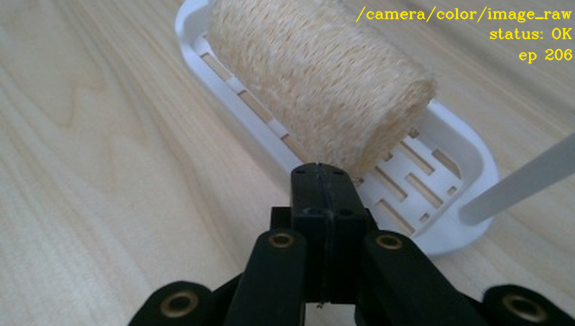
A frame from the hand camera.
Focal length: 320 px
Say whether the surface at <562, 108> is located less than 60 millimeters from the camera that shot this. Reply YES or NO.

NO

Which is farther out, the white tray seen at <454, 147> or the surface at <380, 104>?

white tray seen at <454, 147>

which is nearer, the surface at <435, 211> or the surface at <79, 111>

surface at <435, 211>

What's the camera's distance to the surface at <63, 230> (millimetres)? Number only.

121

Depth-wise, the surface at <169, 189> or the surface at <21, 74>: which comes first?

surface at <169, 189>

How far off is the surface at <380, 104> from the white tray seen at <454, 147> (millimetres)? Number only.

55

